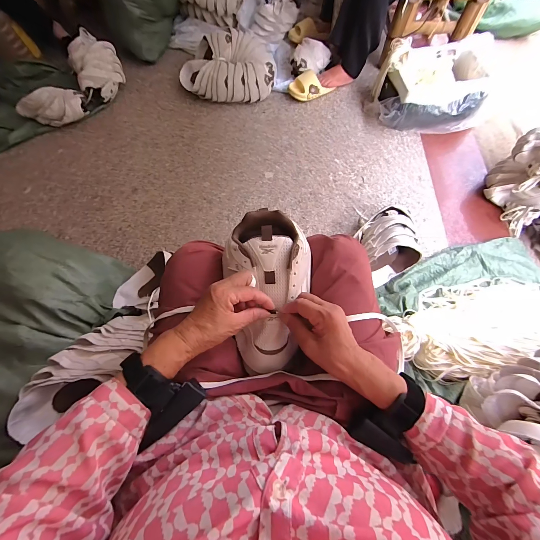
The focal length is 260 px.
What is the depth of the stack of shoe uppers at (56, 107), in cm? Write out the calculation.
Edge pixels: (17, 102), (88, 112)
Real size ≈ 31.1 cm
Size in the image = √((88 − 17)² + (112 − 102)²) = 72 px
Depth = focal length × real size / size in the image = 260 × 31.1 / 72 = 112.3 cm
